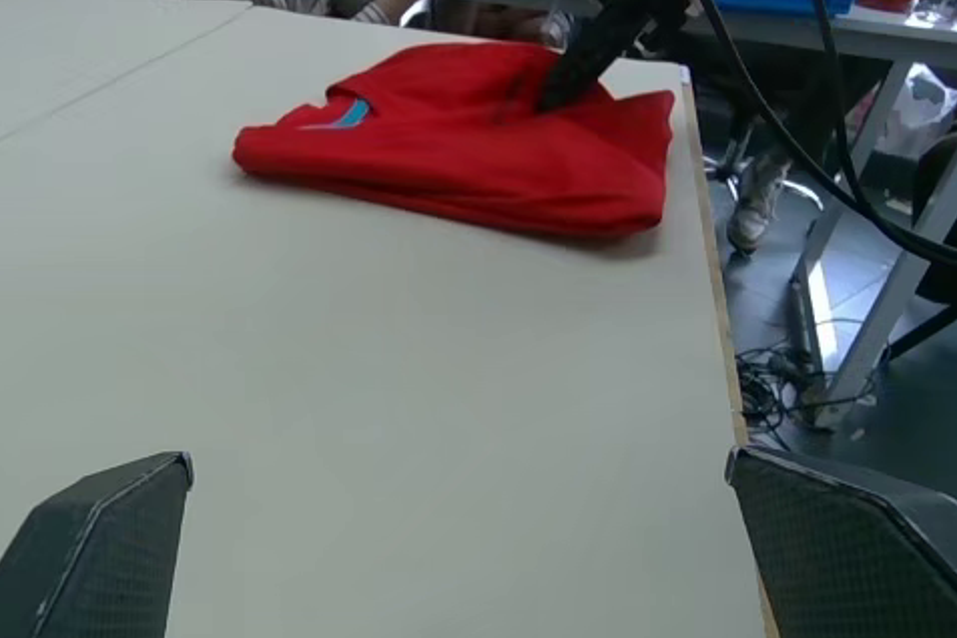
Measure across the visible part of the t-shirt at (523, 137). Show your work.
Physical span: about 22.0 cm
Endpoints: (323, 104), (665, 161)
Apparent span = sqrt((665 - 323)^2 + (161 - 104)^2) = 347 px
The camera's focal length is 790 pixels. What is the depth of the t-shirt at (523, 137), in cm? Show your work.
Distance from the camera = focal length * physical span / apparent span = 790 * 22.0 / 347 = 50.1 cm
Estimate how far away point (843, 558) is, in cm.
7.8
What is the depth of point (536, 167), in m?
0.42
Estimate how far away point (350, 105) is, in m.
0.52
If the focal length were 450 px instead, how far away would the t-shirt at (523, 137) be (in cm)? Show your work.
Distance from the camera = focal length * physical span / apparent span = 450 * 22.0 / 347 = 28.5 cm
